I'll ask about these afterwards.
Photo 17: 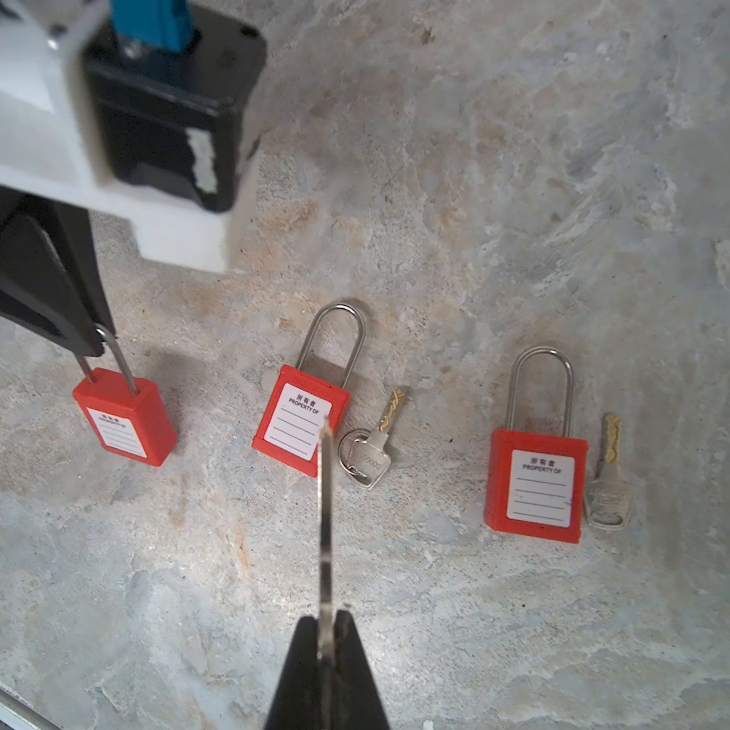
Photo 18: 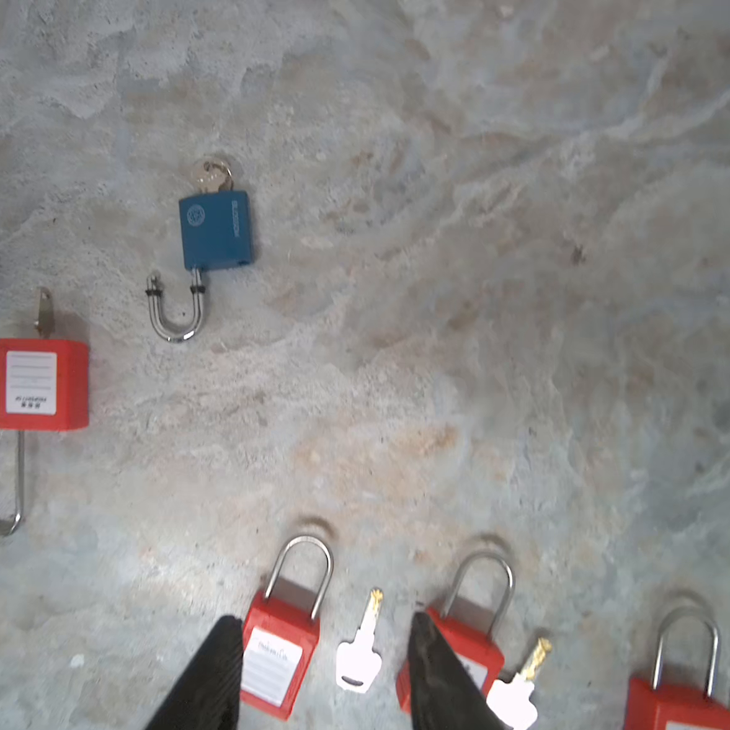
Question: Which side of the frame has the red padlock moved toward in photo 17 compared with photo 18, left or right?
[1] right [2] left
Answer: [1]

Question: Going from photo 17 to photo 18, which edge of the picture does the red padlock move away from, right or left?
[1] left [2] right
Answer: [2]

